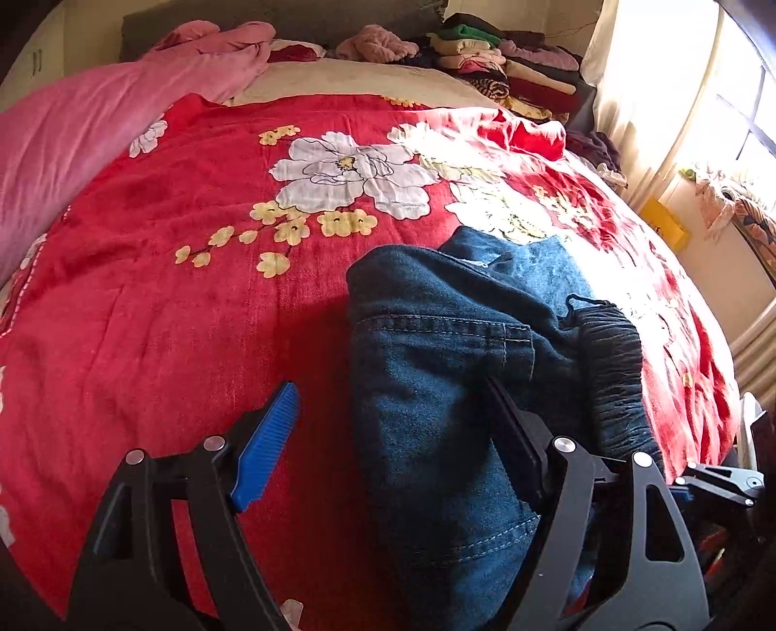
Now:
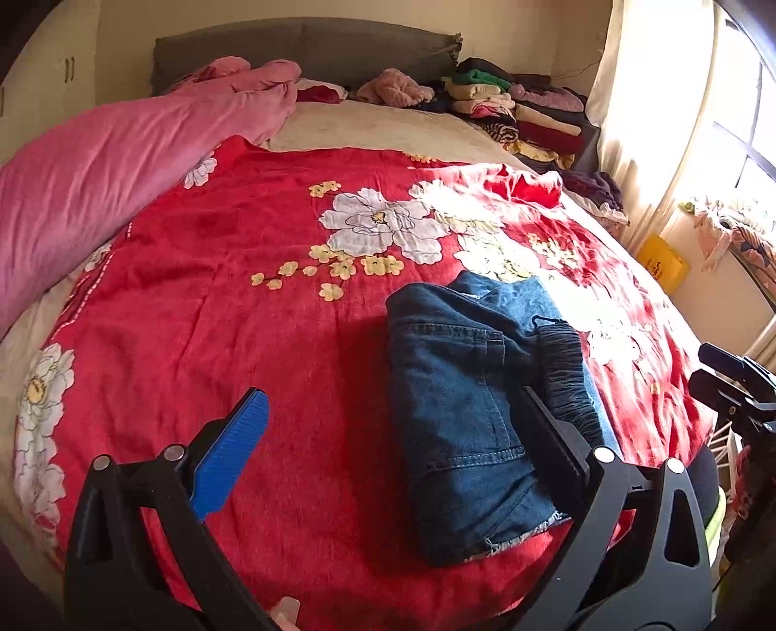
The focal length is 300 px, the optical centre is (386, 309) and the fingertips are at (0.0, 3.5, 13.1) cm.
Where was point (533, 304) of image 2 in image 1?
[557, 273]
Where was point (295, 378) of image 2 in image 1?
[212, 397]
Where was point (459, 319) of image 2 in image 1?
[462, 305]
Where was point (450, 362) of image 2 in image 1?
[447, 381]
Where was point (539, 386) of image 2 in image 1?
[583, 410]
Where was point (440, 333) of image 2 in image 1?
[430, 332]
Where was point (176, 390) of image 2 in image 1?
[81, 417]
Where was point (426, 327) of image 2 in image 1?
[406, 322]
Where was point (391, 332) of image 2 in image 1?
[352, 326]
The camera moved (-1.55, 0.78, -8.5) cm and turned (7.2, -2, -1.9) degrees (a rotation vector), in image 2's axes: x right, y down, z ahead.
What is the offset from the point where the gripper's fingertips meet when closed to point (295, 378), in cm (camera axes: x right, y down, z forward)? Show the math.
Match in image 1: (212, 397)
Lens distortion: too large to triangulate
Depth by eye ≈ 20.7 cm
Right of the camera ≈ -6.7 cm
Down from the camera ≈ 5.0 cm
From the fingertips = (right, down, depth) − fingertips = (-6.7, 5.0, 20.7) − (0.0, 3.5, 13.1) = (-6.7, 1.5, 7.6) cm
Between the fingers? no
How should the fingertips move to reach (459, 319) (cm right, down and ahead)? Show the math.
Match in image 1: (462, 305)
Lens distortion: small
Corrected for the turn = (462, 305) rotated by (-7.2, 2, 1.9) degrees = (473, 346)
Disparity in y = 346 − 319 = 27 px
Pixels from centre = 346 − 309 = 37 px
Depth = (focal length × move down − pixels from centre × move ahead) ÷ disparity = (300 × 0.78 − 37 × (-8.5)) ÷ 27 = (234 − (-314.5)) ÷ 27 = 548.5 ÷ 27 = 20.3 cm
Right of the camera = (x − centre x) × depth ÷ focal length = (459 − 386) × 20.3 ÷ 300 = 4.9 cm
Down from the camera = (y − centre y) × depth ÷ focal length = (319 − 309) × 20.3 ÷ 300 = 0.7 cm
From the fingertips = (right, down, depth) − fingertips = (4.9, 0.7, 20.3) − (0.0, 3.5, 13.1) = (4.9, -2.8, 7.2) cm
Between the fingers? no
